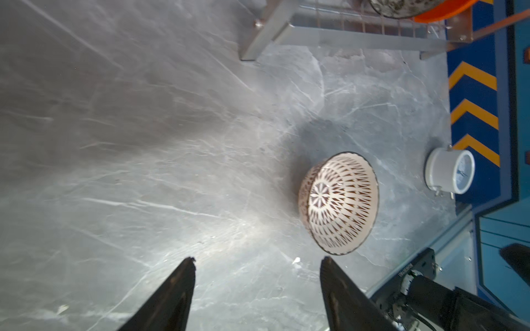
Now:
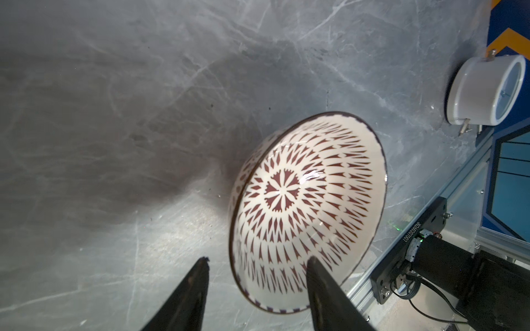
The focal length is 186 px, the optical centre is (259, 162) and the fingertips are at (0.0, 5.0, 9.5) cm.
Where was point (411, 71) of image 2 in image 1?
[397, 148]
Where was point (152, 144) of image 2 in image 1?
[266, 154]
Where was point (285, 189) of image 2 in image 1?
[321, 194]
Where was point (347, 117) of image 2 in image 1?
[359, 156]
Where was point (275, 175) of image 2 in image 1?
[317, 185]
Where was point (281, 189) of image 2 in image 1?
[319, 194]
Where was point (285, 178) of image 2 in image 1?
[322, 188]
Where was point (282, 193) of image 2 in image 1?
[319, 196]
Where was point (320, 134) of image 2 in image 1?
[344, 165]
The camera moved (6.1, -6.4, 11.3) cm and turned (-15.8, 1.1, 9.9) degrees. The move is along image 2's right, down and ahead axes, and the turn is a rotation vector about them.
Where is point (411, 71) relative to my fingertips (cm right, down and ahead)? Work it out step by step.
Same point in image 1: (397, 148)
Lens distortion: small
Corrected for the turn = (397, 148) rotated by (15.8, -1.1, -9.9) degrees = (393, 69)
Parallax in x = 393 - 411 = -18 px
Pixels from centre = 393 - 259 = 134 px
Depth = (focal length × move right - pixels from centre × move ahead) / parallax = (186 × 6.1 - 134 × 11.3) / (-18) = (1134.6 - 1514.2) / (-18) = -379.6 / (-18) = 21.1 cm
Right of the camera ≈ 17.4 cm
Down from the camera ≈ -9.7 cm
Offset = (right, down, depth) - fingertips = (17.4, -9.7, 21.1) - (0.0, 5.0, 9.5) = (17.4, -14.7, 11.6) cm
If I closed now, would that point be between the fingertips? no
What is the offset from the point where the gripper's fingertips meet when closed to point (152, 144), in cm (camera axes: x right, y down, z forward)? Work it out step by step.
Same point in image 1: (266, 154)
Lens distortion: small
Corrected for the turn = (266, 154) rotated by (15.8, -1.1, -9.9) degrees = (257, 100)
Parallax in x = 257 - 152 = 105 px
Pixels from centre = 257 - 259 = -2 px
Depth = (focal length × move right - pixels from centre × move ahead) / parallax = (186 × 6.1 - (-2) × 11.3) / 105 = (1134.6 - (-22.6)) / 105 = 1157.2 / 105 = 11.0 cm
Right of the camera = (x - centre x) × depth / focal length = (152 - 259) × 11.0 / 186 = -6.3 cm
Down from the camera = (y - centre y) × depth / focal length = (144 - 162) × 11.0 / 186 = -1.1 cm
Offset = (right, down, depth) - fingertips = (-6.3, -1.1, 11.0) - (0.0, 5.0, 9.5) = (-6.3, -6.1, 1.5) cm
If I closed now, would that point be between the fingertips? no
